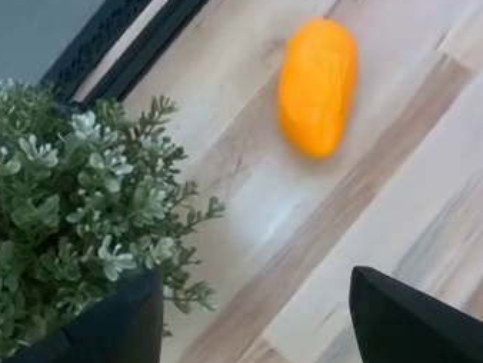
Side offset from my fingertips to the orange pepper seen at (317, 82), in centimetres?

6.6 centimetres to the right

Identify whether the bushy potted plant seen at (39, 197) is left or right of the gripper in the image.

Left

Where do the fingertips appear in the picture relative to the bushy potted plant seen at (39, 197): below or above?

Below

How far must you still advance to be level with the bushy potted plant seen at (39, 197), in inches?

About 3.8 inches

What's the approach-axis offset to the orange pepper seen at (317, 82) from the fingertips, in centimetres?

About 25.6 centimetres

